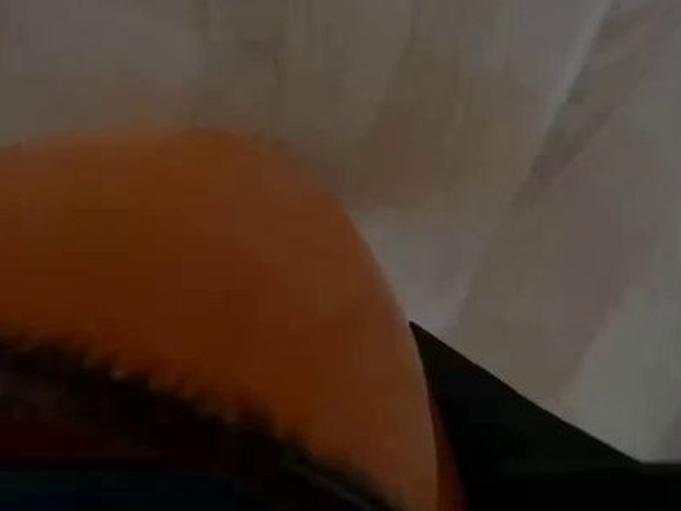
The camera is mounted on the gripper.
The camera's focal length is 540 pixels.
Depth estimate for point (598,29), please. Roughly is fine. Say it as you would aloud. One hundred twenty-three millimetres.
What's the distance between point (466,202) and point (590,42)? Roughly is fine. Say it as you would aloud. Forty-six millimetres.
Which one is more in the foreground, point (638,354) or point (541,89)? Point (541,89).
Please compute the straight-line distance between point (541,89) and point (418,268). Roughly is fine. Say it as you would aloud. Fifty-three millimetres.
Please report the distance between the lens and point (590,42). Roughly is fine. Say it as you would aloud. One hundred twenty-five millimetres.
